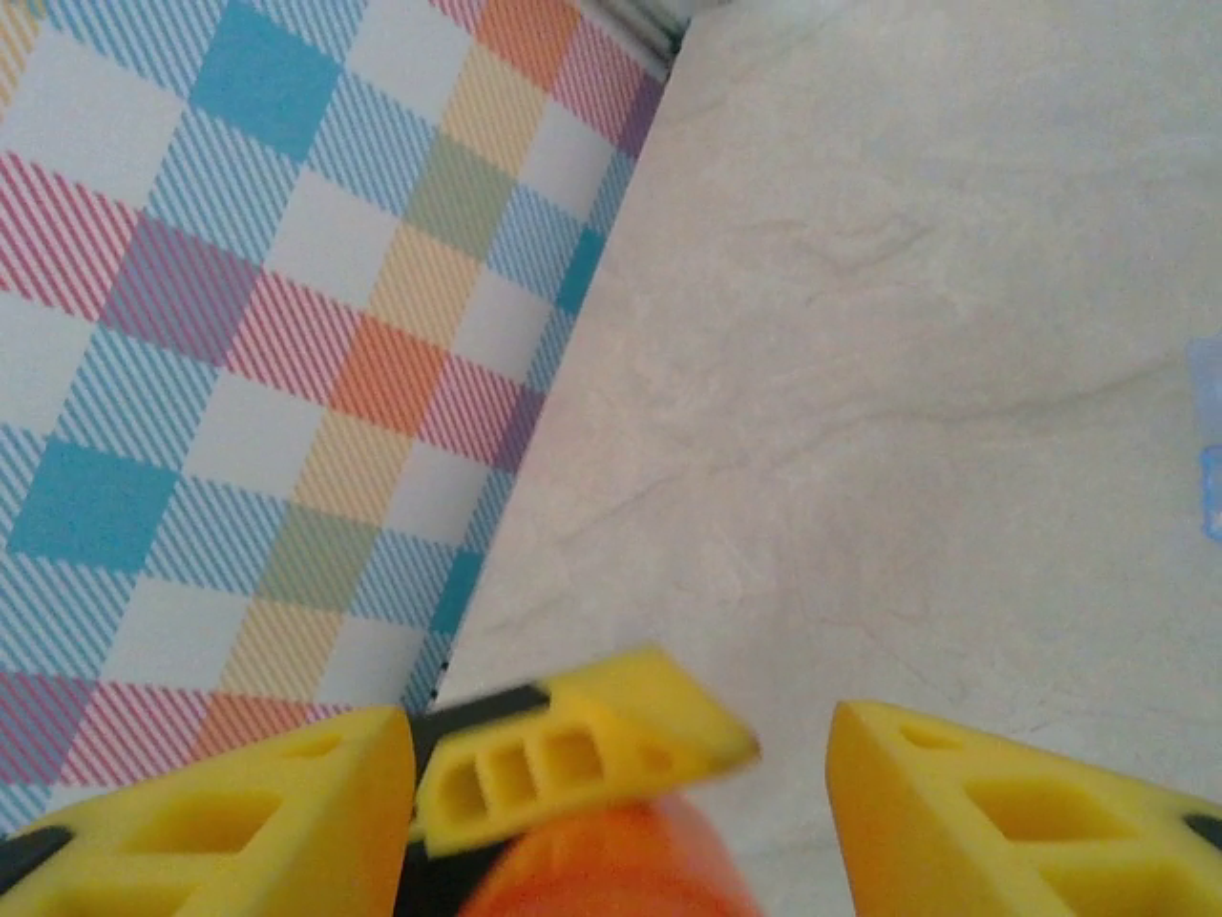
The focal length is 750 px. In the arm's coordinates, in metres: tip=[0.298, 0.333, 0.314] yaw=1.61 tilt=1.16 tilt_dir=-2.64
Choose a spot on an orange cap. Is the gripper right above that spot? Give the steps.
Orange cap: pixel (652, 858)
Spot straight below the gripper: (1188, 827)
Error right in the picture ~ -0.023 m
Error up in the picture ~ -0.012 m
Picture right, in the arm's axes = (cos(yaw), sin(yaw)) = (cos(1.61), sin(1.61)) = (-0.039, 0.999)
Picture up, in the arm's axes = (-sin(yaw), cos(yaw)) = (-0.999, -0.039)
Move = error right * picture right + error up * picture up = -0.023 * (-0.039, 0.999) + (-0.012) * (-0.999, -0.039) = (0.013, -0.023) m
Target = tip + move = (0.298, 0.333) + (0.013, -0.023) = (0.311, 0.310) m
Distance to move = sqrt(0.013**2 + (-0.023)**2) = 0.026 m
Lined up (within 0.02 m)? 0.026 >= 0.02, so no
